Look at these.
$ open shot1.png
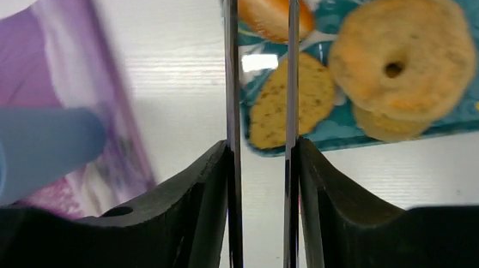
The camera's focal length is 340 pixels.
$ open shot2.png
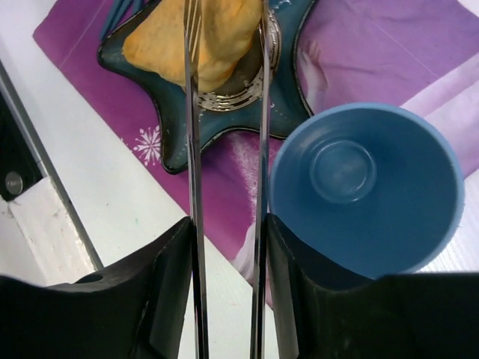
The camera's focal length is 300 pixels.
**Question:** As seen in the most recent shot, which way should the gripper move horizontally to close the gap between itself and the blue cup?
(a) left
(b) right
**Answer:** b

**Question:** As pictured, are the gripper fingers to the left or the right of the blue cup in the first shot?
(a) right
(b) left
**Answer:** a

